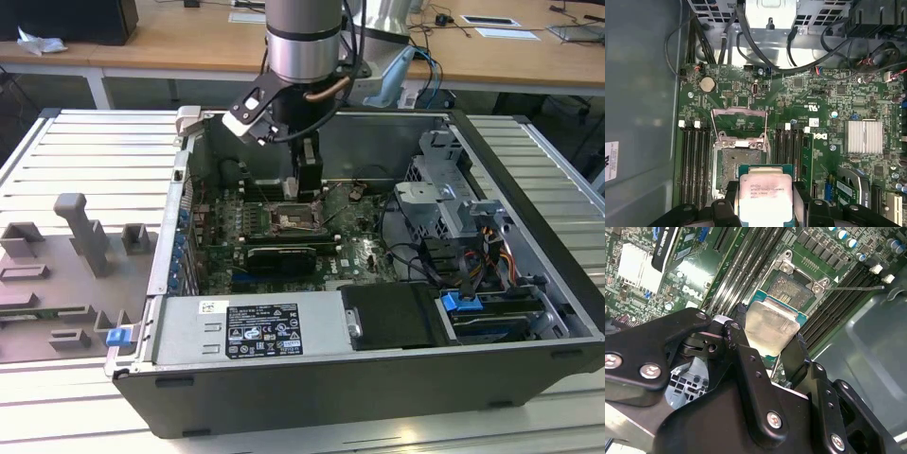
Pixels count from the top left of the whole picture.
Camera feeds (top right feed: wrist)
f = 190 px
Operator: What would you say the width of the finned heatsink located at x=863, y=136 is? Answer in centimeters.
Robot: 4.7
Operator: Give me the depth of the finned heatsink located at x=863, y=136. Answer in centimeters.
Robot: 23.9
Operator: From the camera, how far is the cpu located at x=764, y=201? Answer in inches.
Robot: 6.0
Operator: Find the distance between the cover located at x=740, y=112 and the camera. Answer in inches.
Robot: 10.0
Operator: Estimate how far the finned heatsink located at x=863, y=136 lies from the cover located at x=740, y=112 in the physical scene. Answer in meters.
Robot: 0.163
